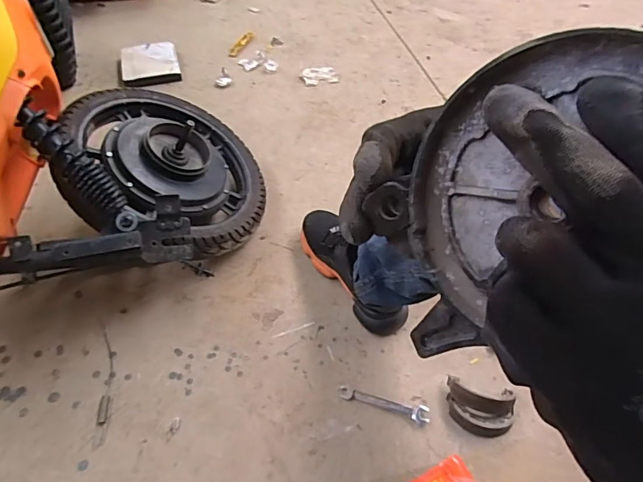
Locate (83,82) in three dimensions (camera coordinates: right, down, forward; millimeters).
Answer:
(-667, -446, 1261)

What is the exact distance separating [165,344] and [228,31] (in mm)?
1138

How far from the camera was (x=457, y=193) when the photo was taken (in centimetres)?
21.6

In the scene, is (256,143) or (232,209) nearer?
(232,209)

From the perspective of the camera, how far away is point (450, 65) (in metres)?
1.34

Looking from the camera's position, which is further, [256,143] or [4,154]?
[256,143]

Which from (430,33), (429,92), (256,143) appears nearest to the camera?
(256,143)

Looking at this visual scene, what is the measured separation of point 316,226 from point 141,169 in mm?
318

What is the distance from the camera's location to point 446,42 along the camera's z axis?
1451mm

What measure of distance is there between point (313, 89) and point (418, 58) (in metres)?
0.38

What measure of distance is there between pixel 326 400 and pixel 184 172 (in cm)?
44.7

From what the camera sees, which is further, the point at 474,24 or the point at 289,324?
the point at 474,24

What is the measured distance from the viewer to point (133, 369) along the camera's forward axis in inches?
27.96

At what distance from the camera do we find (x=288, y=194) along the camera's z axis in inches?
38.14

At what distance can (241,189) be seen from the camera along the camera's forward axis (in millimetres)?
910

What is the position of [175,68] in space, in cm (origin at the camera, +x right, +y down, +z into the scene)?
(-40.8, -48.3, 125.9)

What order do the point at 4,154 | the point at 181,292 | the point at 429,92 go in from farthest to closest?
the point at 429,92 → the point at 181,292 → the point at 4,154

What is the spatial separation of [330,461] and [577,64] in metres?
0.59

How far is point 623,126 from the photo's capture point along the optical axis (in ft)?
0.51

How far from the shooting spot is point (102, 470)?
61.5cm

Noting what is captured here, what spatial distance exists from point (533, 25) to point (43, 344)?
5.646 ft

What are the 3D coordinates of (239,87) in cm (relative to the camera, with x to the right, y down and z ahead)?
(-23.0, -42.8, 125.1)

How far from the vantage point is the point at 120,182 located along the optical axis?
2.430 ft
